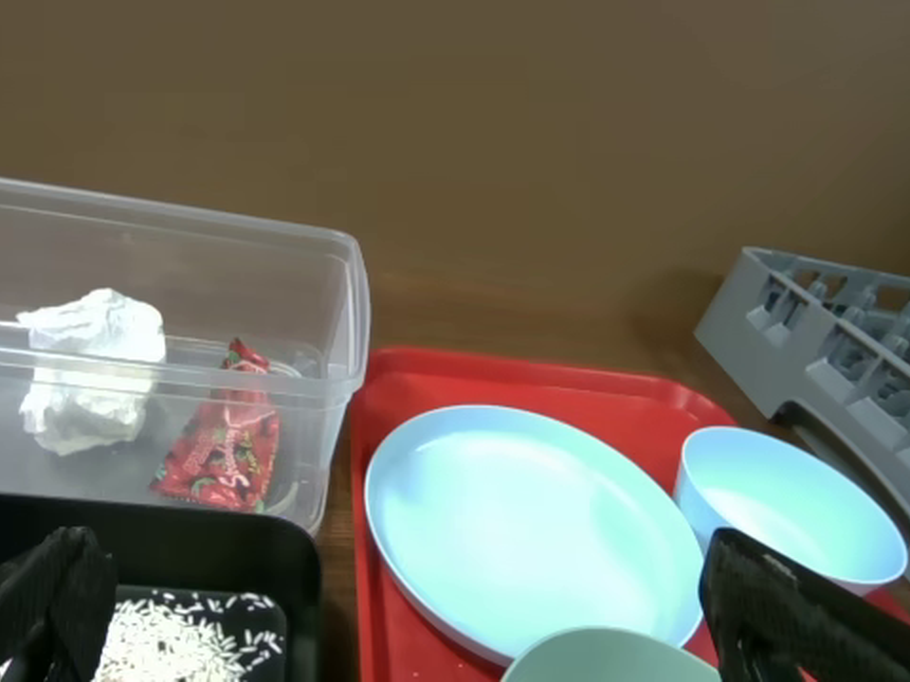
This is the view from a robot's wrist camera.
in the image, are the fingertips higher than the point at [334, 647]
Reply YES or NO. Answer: YES
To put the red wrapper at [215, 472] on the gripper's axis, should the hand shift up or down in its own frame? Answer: down
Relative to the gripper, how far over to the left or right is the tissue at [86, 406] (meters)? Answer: 0.168 to the left
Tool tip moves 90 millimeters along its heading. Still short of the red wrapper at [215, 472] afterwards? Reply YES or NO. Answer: YES
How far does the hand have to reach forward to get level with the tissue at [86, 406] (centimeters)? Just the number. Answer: 20.1
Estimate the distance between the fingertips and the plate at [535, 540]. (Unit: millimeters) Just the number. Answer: 266
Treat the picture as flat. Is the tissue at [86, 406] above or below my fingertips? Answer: above
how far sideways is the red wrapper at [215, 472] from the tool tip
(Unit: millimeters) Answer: 101 to the left
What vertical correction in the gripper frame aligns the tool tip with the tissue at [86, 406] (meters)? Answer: 0.098 down
